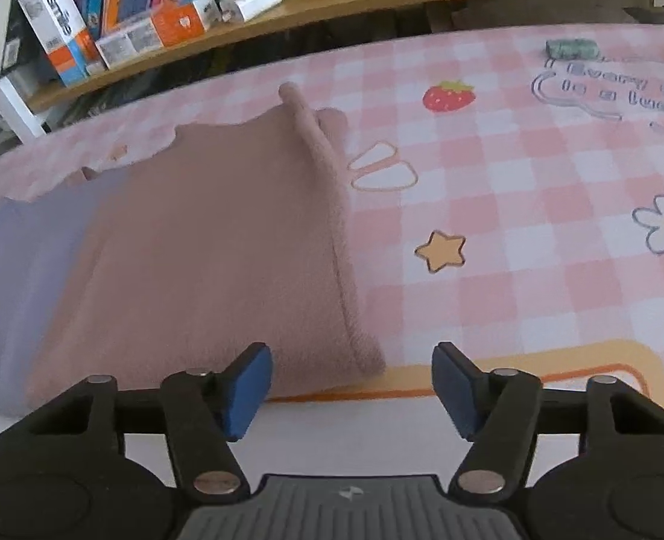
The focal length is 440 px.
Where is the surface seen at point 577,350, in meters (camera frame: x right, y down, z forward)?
(0.104, 0.036, 0.170)

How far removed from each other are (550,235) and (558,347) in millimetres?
62

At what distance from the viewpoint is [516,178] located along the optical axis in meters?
0.236

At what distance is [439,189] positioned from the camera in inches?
9.78

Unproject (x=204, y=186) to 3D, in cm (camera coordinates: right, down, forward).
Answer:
(-8.0, -5.1, 26.9)

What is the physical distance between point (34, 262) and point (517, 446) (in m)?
0.354

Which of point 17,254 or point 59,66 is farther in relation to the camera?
point 59,66

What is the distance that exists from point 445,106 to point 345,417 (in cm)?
22.0

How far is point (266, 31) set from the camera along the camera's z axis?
0.409 meters

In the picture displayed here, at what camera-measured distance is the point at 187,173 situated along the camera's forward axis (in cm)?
28.5

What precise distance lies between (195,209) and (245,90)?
0.188 meters

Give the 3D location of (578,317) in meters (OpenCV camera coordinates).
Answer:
(0.109, 0.022, 0.178)

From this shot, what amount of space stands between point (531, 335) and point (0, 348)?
0.340 meters

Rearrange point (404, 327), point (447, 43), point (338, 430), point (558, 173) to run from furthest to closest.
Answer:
point (447, 43) → point (558, 173) → point (404, 327) → point (338, 430)

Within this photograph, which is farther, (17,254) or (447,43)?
(447,43)

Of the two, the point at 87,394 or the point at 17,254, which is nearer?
the point at 87,394

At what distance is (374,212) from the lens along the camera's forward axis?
251 mm

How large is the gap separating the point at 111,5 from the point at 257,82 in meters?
0.265

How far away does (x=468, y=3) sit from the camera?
0.506 metres

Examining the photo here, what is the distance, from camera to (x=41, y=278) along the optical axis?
28.4 cm

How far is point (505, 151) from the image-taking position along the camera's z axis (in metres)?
0.250

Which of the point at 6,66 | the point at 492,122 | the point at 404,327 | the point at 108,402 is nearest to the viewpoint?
the point at 108,402

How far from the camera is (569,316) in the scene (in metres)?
0.180
